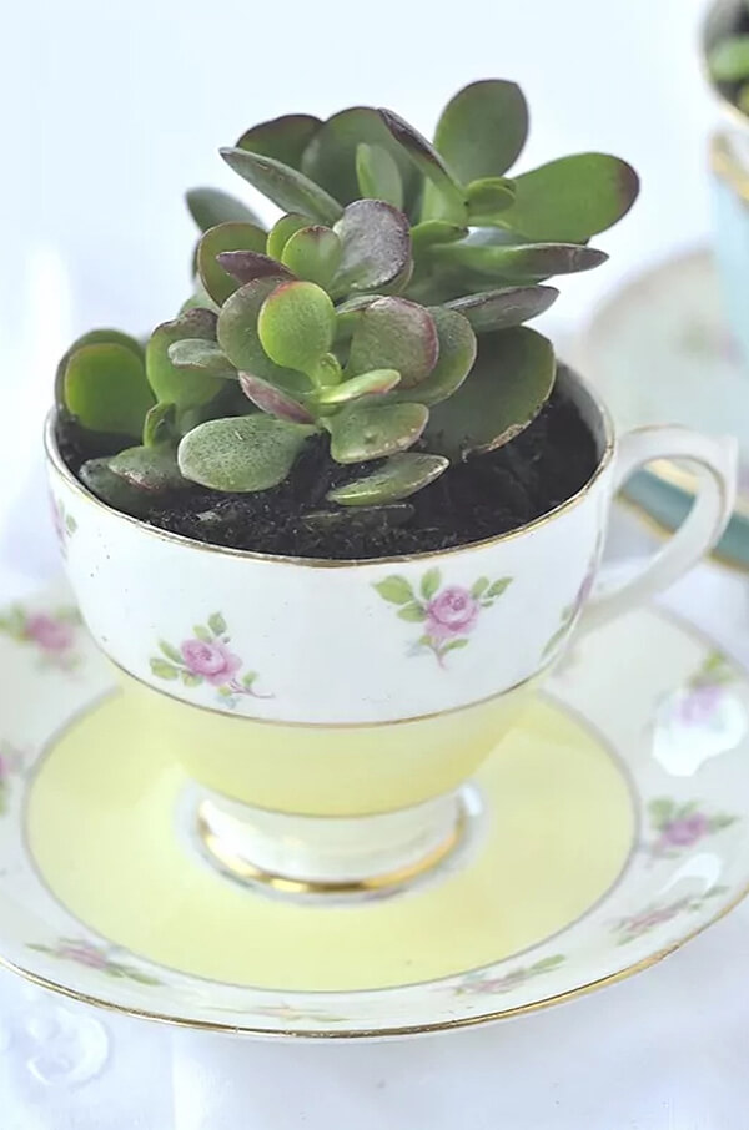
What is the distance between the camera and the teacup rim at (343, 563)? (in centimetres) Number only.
40.4
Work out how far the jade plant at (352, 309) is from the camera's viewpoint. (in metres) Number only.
0.402
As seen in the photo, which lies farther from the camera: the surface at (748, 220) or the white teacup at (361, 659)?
surface at (748, 220)
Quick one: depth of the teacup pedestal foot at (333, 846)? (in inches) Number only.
17.9
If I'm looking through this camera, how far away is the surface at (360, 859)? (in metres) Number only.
0.456
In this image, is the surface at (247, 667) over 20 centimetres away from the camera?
yes
